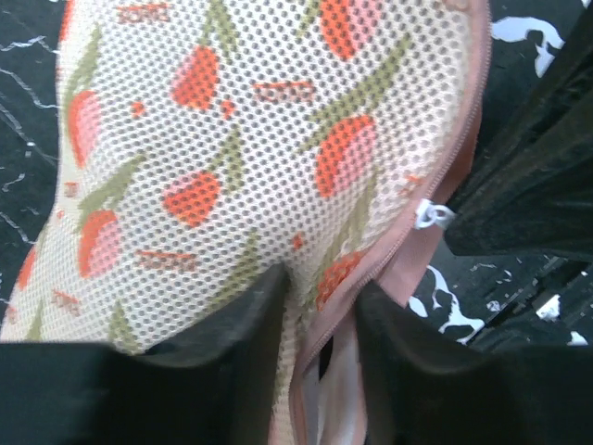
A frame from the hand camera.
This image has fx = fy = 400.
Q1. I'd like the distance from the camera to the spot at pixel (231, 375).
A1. 66 millimetres

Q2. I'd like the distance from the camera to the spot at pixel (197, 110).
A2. 142 millimetres

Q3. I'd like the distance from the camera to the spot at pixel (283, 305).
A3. 131 millimetres

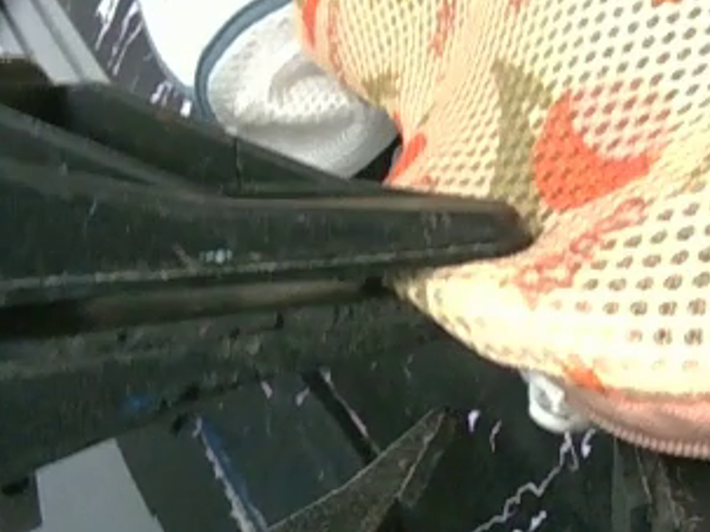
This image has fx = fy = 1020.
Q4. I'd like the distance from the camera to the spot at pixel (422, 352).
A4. 363 millimetres

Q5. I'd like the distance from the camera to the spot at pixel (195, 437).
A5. 487 millimetres

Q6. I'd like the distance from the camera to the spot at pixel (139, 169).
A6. 140 millimetres

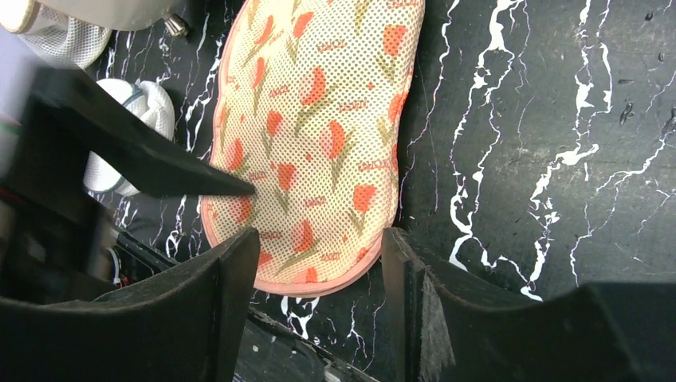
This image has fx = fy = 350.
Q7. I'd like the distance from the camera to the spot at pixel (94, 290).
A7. 175 millimetres

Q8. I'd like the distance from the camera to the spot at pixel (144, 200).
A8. 481 millimetres

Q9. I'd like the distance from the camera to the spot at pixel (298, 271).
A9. 266 millimetres

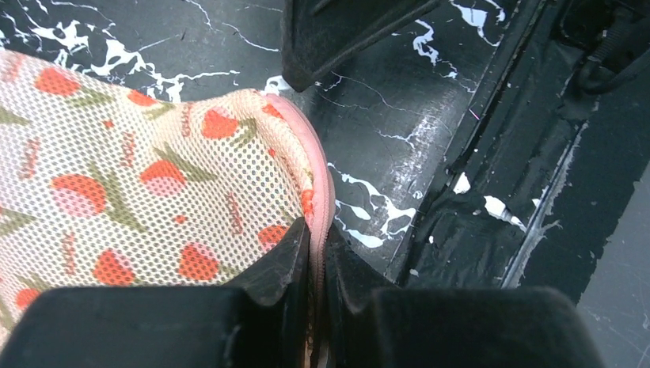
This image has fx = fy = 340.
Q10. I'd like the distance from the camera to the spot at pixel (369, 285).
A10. 78 millimetres

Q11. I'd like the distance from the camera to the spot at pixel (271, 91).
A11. 242 millimetres

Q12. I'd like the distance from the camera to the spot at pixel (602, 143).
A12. 247 millimetres

